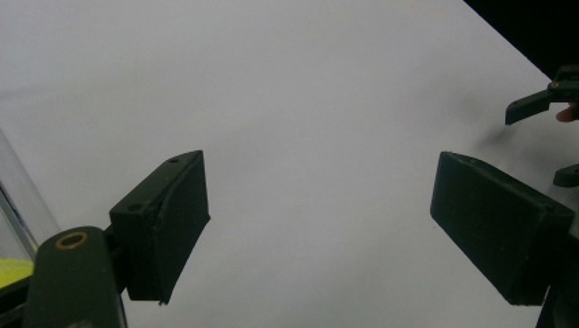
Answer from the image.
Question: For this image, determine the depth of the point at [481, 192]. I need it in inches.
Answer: 3.2 inches

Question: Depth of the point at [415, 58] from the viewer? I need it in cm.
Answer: 35.5 centimeters

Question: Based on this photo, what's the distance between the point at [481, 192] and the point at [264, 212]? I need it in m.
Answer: 0.156 meters

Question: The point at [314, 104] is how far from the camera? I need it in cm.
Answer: 27.7 centimeters

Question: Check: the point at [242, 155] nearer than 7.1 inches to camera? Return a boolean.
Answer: False

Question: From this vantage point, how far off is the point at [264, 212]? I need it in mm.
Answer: 217 millimeters

